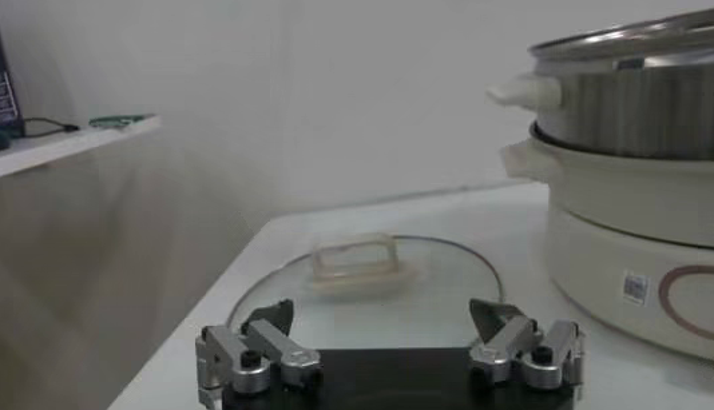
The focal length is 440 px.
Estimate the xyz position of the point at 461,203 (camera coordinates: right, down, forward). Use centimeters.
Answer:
(16.0, -0.2, 66.8)

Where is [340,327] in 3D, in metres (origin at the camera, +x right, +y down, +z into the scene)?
(-0.016, 0.117, 0.420)

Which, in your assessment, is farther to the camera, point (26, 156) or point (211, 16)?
point (211, 16)

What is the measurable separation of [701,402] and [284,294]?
379 millimetres

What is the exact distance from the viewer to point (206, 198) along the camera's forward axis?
79.9cm

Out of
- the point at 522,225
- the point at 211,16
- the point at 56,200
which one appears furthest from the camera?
the point at 56,200

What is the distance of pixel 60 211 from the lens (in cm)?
85.7

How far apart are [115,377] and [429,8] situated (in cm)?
98.6

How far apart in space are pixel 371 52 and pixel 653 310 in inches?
20.46

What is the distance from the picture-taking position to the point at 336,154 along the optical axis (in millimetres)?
736

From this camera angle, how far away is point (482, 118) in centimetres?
68.1

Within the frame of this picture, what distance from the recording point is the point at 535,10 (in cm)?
62.1

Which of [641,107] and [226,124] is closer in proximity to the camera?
[641,107]

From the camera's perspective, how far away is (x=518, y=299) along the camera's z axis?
410 millimetres

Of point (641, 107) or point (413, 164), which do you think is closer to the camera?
point (641, 107)

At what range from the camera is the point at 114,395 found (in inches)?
38.94

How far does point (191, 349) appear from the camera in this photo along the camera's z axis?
1.419ft

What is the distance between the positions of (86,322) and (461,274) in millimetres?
849

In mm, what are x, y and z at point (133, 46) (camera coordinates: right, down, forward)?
(-377, -267, 736)

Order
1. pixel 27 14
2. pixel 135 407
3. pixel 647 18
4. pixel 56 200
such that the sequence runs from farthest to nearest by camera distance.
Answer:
pixel 56 200
pixel 27 14
pixel 647 18
pixel 135 407

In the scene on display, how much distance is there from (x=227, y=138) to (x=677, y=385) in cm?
68.3

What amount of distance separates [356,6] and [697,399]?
2.006ft

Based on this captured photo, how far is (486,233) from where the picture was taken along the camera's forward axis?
55.7cm
